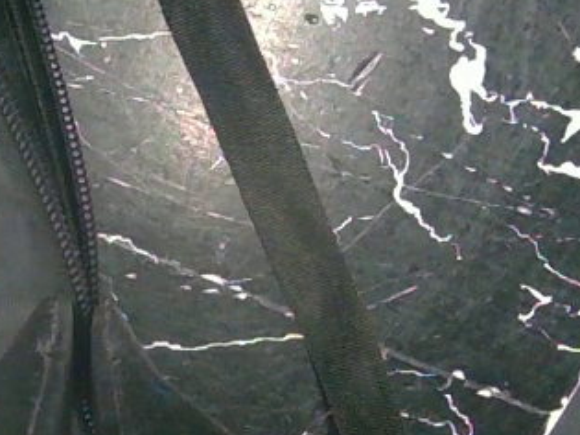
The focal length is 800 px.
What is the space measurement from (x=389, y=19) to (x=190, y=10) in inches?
1.99

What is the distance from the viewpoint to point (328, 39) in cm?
20.8

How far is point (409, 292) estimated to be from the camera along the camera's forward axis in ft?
0.775

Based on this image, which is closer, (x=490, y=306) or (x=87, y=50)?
(x=87, y=50)

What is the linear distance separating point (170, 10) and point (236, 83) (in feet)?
0.082

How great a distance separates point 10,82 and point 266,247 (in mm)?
96

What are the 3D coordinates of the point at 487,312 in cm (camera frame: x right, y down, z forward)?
(5.4, 2.7, 24.6)

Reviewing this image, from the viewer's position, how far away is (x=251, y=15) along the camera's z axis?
201 mm

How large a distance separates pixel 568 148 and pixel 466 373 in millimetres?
69

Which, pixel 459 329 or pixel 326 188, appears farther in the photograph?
pixel 459 329

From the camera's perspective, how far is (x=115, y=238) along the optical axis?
0.205 m

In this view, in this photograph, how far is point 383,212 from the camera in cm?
22.7

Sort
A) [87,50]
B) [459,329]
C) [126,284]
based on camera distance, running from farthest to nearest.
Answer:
1. [459,329]
2. [126,284]
3. [87,50]

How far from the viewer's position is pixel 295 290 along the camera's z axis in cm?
22.6

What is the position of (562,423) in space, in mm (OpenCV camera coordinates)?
(79, 62, 266)

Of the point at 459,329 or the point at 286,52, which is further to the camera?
the point at 459,329

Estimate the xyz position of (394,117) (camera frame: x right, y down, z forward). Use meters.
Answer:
(0.026, -0.026, 0.220)

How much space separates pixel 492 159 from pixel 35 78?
133mm

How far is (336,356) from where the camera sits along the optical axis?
9.26 inches

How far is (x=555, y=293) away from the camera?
0.822 ft

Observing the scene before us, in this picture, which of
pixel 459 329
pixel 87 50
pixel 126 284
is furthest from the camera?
pixel 459 329

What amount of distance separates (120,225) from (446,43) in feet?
0.312

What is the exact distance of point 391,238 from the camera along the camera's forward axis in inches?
9.05
